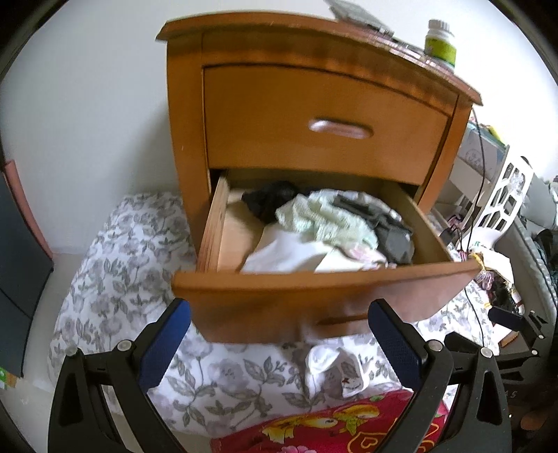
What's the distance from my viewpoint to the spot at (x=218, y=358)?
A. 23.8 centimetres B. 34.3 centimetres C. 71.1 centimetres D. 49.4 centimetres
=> B
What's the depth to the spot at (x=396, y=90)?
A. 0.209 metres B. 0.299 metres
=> A
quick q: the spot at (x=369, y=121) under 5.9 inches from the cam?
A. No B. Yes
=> A
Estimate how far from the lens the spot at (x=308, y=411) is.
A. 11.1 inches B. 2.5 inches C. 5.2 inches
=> A
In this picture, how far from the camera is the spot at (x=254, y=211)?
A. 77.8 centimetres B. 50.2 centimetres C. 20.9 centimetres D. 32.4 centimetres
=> D
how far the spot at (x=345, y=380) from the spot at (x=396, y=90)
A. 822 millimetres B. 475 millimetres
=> B
